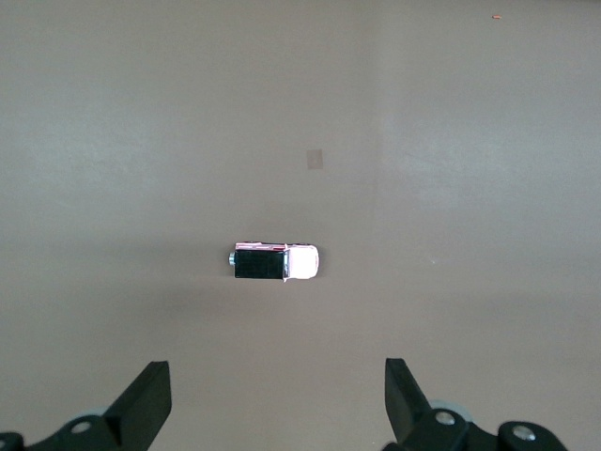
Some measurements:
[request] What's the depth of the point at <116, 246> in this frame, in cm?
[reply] 57.5 cm
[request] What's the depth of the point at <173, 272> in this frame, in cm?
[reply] 57.9 cm
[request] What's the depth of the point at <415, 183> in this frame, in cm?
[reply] 56.0 cm
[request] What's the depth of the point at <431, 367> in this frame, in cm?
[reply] 58.8 cm
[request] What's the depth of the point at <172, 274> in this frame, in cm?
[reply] 57.9 cm
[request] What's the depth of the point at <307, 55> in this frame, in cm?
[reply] 54.3 cm
